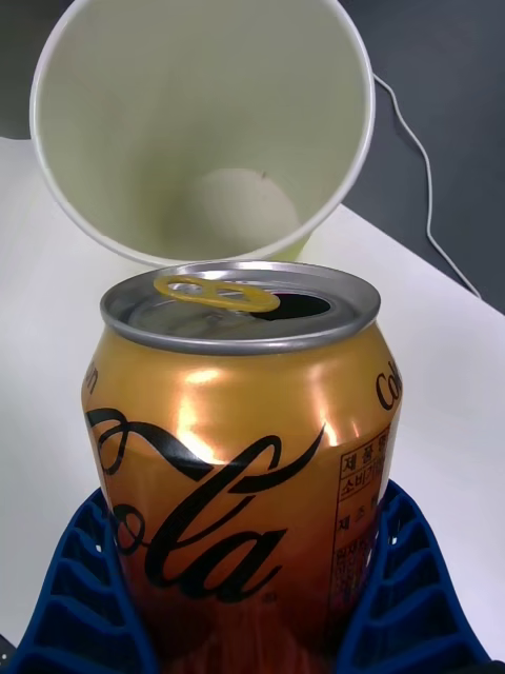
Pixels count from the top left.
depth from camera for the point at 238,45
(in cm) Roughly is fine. 31 cm.
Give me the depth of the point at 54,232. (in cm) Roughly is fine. 49 cm.
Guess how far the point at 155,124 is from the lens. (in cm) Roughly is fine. 36 cm.
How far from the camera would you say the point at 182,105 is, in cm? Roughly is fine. 37 cm.
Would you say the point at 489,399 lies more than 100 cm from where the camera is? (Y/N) N.
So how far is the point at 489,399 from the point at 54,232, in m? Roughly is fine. 0.52 m.
